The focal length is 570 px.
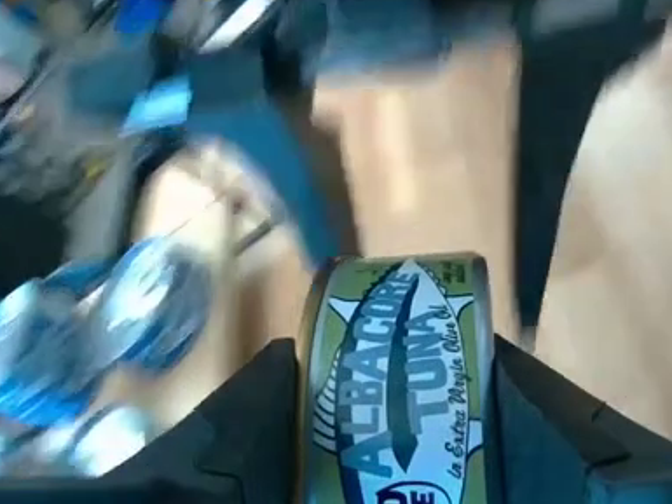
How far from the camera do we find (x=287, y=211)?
0.15 m

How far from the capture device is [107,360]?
1.094 feet

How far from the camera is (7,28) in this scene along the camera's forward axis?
3.54 metres

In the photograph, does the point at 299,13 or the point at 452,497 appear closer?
the point at 452,497

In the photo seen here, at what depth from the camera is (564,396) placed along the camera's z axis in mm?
79

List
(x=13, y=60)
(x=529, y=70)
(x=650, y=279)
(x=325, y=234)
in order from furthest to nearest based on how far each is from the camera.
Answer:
(x=13, y=60) > (x=650, y=279) > (x=325, y=234) > (x=529, y=70)

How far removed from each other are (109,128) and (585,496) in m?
0.14

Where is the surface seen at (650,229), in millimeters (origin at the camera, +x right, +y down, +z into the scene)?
(132, -9, 238)

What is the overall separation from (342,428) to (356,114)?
0.37 m

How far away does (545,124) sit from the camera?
13.3 cm

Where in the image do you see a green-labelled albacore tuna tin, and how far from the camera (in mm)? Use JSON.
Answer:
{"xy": [400, 412], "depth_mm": 86}

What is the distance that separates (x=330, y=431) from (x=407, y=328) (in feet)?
0.07

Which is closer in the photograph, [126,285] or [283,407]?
[283,407]

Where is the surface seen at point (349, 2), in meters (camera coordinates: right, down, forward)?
(0.003, -0.060, 0.137)

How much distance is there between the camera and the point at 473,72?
0.36 meters

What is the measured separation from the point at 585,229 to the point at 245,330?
230mm

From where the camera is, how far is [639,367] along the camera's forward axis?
0.702ft

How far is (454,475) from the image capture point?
8.2 centimetres
